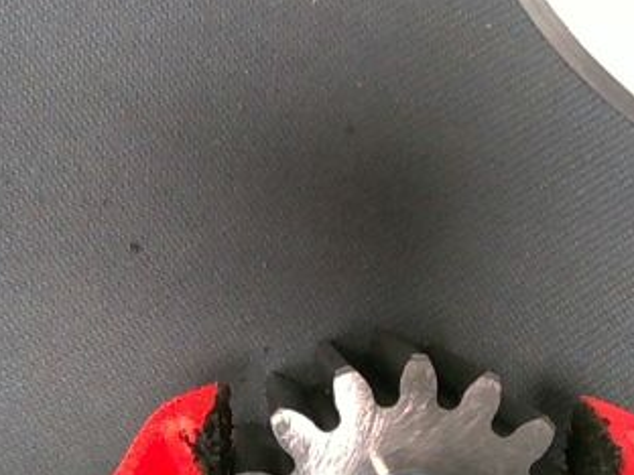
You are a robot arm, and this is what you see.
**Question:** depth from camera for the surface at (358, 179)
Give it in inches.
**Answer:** 4.3

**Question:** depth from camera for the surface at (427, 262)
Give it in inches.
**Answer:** 4.3

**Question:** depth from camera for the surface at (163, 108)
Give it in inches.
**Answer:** 4.2

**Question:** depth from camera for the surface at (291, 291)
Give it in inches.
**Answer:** 4.3

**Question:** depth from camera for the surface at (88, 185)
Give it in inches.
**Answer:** 4.2

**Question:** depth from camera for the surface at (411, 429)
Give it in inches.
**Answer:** 3.5

